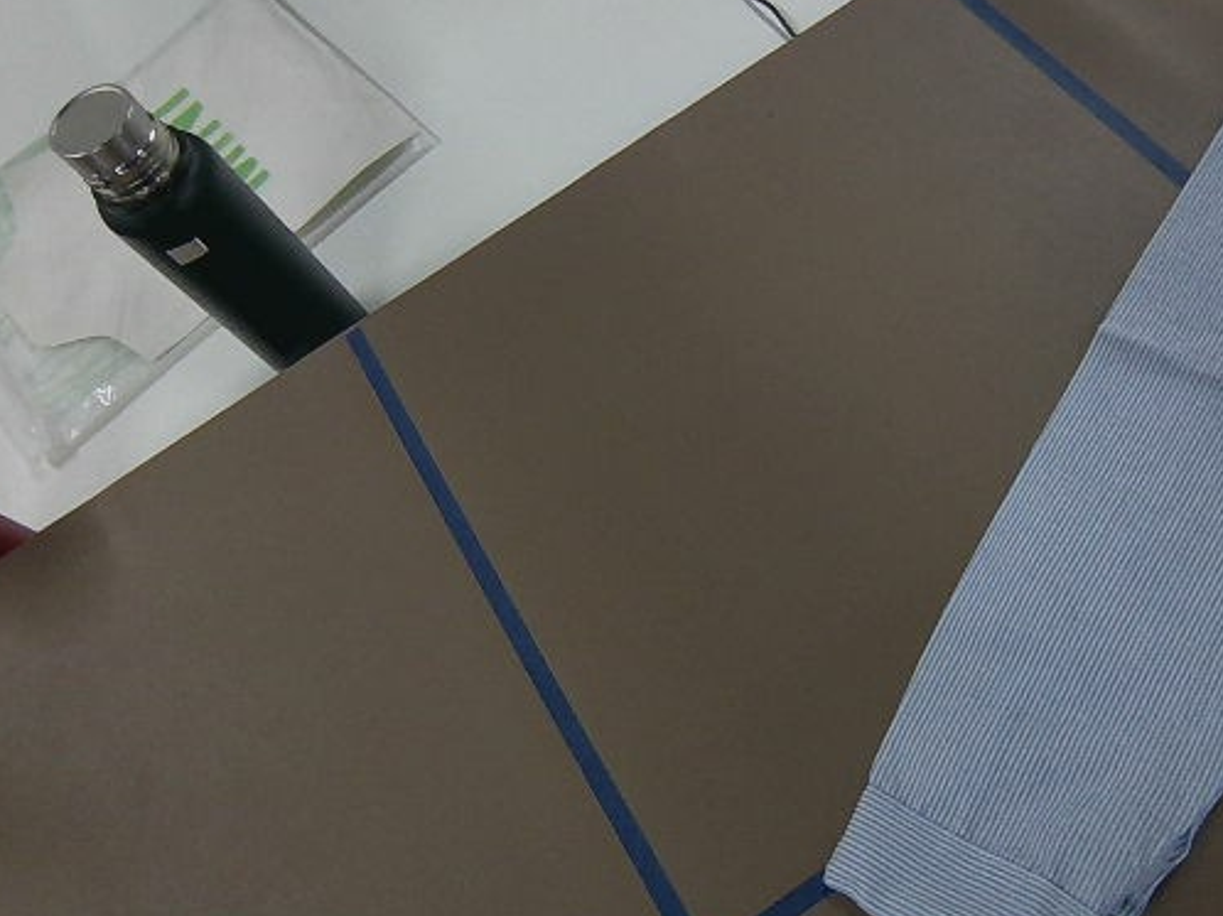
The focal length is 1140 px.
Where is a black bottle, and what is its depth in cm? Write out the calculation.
Position in the image: (165, 190)
Opposite edges: (156, 266), (243, 183)
Size in pixels = √((243 - 156)² + (266 - 183)²) = 120 px
Real size ≈ 6.6 cm
Distance from the camera = focal length × real size / size in pixels = 1140 × 6.6 / 120 = 62.7 cm
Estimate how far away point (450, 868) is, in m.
0.51
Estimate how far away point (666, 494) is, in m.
0.57
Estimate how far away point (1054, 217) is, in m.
0.59
